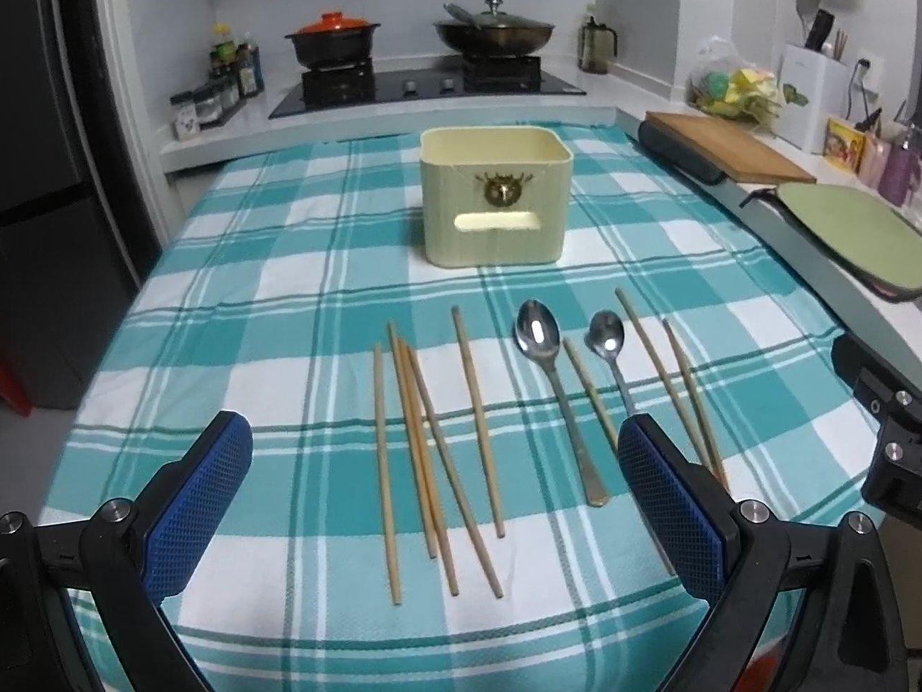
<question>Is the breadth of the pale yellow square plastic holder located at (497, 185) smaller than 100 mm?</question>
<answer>no</answer>
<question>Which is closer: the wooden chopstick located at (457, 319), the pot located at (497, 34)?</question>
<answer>wooden chopstick</answer>
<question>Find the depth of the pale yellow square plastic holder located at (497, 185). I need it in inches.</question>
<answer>16.7</answer>
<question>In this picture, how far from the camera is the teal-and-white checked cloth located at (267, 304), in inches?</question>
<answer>17.8</answer>
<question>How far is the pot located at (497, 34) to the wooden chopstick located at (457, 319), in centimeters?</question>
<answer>81.3</answer>
